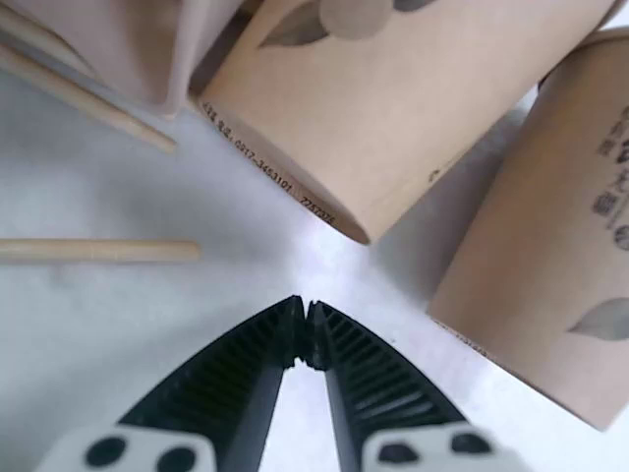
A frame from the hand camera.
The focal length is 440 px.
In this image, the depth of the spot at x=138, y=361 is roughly 153 mm.
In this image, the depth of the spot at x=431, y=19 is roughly 96 mm.
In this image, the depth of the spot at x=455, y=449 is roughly 76 mm.
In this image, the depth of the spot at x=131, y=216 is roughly 149 mm.
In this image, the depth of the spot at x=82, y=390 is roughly 148 mm.
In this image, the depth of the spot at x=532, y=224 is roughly 131 mm.
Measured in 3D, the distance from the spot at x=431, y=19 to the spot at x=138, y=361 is 138 mm.
